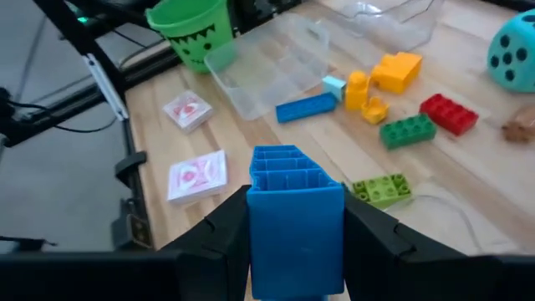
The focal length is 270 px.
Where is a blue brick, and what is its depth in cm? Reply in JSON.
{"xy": [320, 104], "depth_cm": 45.2}
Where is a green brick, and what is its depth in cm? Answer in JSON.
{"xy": [413, 130], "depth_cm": 36.6}
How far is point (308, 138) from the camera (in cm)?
42.8
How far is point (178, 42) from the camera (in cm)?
53.5
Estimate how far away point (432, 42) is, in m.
0.496
